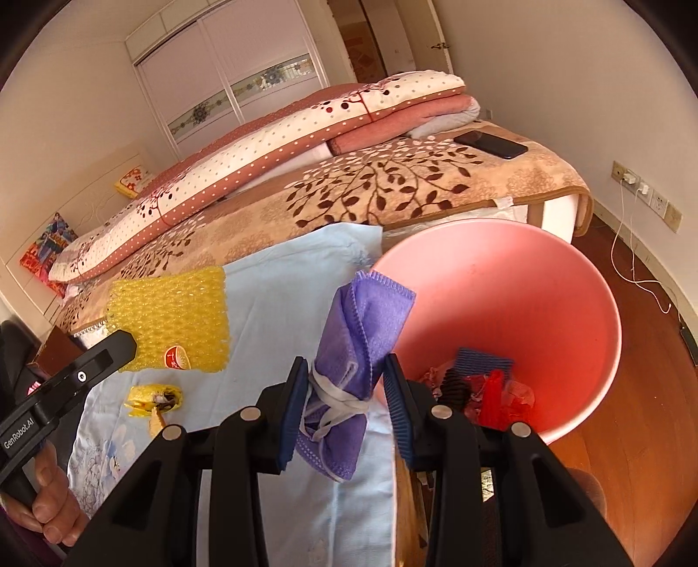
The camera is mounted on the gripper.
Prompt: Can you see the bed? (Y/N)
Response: Y

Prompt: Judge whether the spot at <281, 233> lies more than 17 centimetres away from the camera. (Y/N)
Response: Y

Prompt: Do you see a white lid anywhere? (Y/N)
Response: N

